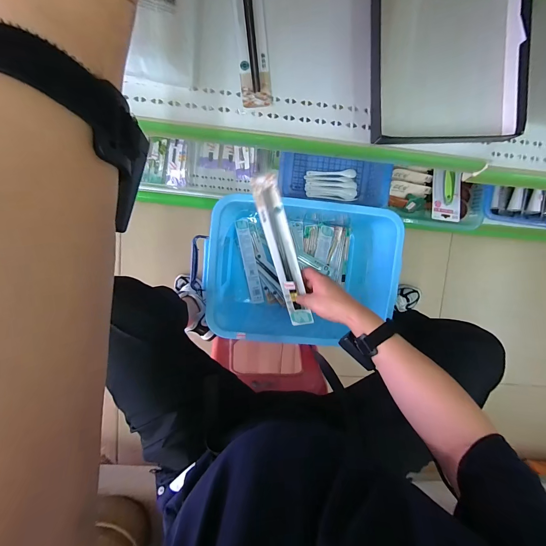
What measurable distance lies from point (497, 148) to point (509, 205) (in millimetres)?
450

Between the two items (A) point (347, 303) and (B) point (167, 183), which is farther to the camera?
(B) point (167, 183)

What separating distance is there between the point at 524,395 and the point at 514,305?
0.445 m

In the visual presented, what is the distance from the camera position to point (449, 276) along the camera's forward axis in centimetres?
107.0

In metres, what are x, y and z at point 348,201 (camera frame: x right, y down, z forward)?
(0.219, -0.206, 0.801)

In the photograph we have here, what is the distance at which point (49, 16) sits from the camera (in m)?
0.106

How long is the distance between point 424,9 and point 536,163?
33.7 centimetres

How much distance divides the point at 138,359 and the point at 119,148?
1.363 feet

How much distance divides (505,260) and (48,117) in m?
1.752

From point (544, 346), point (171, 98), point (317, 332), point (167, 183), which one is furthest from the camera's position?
point (544, 346)

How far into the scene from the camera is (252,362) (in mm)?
1040

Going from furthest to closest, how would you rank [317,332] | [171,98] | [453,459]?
1. [317,332]
2. [171,98]
3. [453,459]

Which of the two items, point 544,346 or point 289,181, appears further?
point 544,346

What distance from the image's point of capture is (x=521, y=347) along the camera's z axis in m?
1.359

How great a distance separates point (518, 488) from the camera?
30.3 centimetres

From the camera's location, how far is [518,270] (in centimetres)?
132.5

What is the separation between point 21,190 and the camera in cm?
9.3

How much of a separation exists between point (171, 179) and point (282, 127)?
0.460 metres

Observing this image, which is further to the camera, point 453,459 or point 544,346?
point 544,346

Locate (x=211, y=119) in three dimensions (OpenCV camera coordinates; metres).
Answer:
(-0.094, -0.234, 0.422)

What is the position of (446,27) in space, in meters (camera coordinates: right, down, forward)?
(0.263, -0.372, 0.421)

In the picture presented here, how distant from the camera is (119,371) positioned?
444mm

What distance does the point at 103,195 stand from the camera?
12.6 cm
